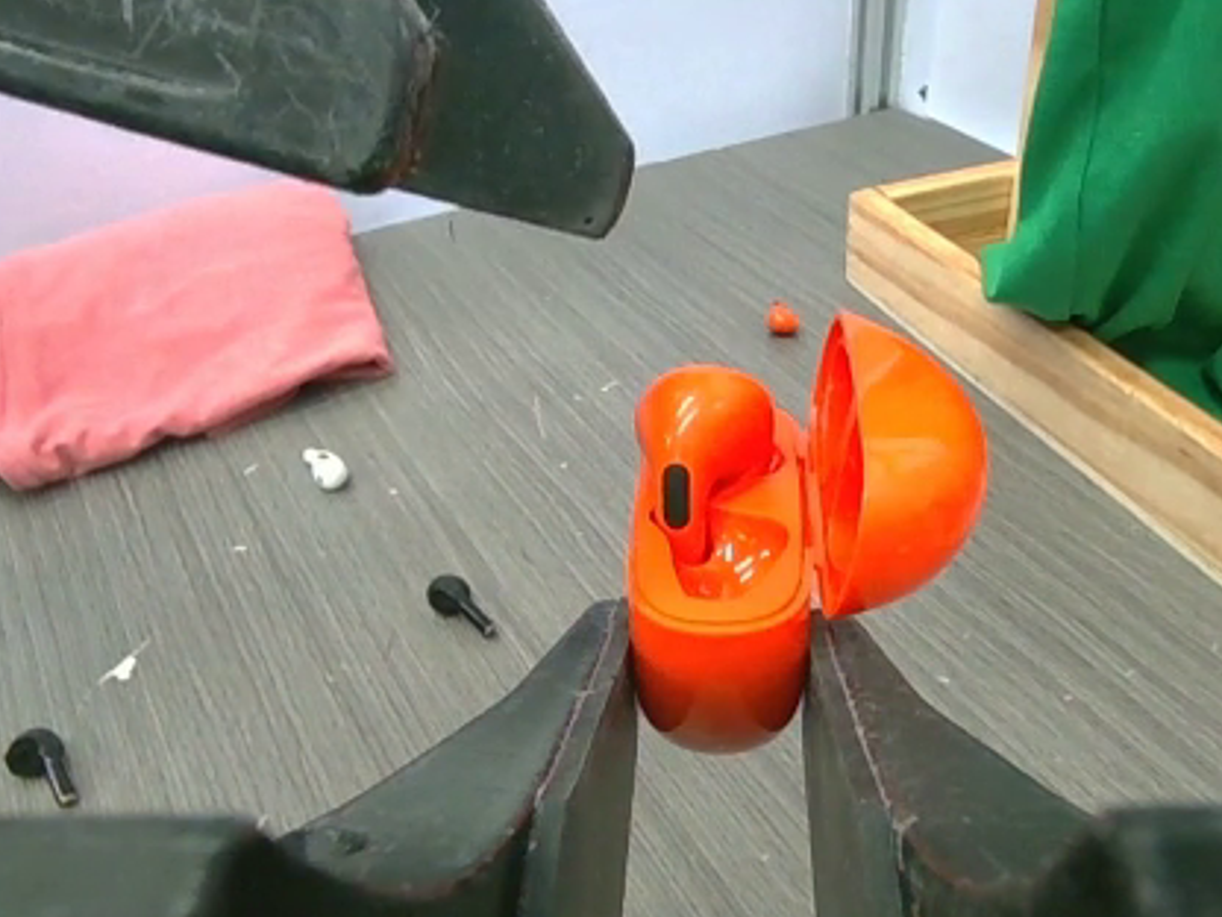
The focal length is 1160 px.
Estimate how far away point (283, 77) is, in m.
0.085
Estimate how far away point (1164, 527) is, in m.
0.459
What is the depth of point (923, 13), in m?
0.866
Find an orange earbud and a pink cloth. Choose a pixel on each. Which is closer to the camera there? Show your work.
Orange earbud: pixel (703, 418), depth ≈ 13.8 cm
Pink cloth: pixel (89, 348), depth ≈ 53.2 cm
Depths: 13.8 < 53.2
Answer: orange earbud
